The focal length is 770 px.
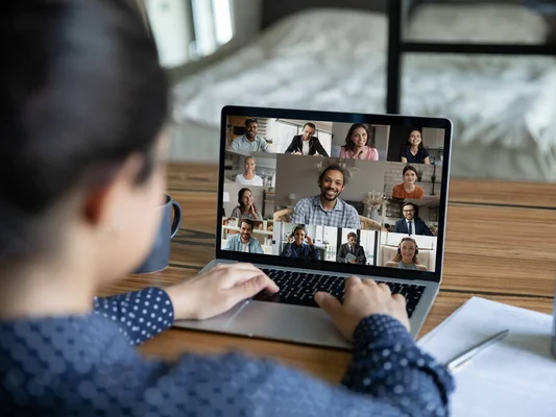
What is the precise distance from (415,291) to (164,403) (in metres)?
0.62

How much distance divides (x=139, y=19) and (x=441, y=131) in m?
0.64

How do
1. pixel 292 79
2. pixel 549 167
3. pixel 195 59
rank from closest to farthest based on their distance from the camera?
pixel 549 167 → pixel 292 79 → pixel 195 59

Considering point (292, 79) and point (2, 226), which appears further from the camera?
point (292, 79)

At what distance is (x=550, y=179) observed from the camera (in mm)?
2985

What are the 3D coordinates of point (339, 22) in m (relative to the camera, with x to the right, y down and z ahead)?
(0.34, -1.03, 4.29)

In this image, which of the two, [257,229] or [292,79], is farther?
[292,79]

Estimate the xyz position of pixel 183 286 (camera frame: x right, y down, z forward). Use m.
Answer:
(-0.13, 0.10, 1.04)

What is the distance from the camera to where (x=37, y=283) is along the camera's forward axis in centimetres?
55

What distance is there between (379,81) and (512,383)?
9.28 feet

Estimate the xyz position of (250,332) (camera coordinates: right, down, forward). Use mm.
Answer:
(-34, 156, 975)

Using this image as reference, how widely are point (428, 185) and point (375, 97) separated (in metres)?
2.27

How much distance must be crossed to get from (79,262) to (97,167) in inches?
3.1

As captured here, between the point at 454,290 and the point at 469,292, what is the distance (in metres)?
0.02

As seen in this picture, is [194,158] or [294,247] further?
[194,158]

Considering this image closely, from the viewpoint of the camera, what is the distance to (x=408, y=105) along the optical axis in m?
3.07

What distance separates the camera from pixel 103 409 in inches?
20.8

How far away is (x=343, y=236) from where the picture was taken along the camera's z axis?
3.84 feet

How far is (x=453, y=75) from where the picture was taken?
127 inches

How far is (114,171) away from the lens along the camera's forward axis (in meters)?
0.55

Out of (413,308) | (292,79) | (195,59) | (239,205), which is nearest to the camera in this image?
(413,308)

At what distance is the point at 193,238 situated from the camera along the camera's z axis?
1352 millimetres

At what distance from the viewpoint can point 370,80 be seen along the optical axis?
11.9 feet
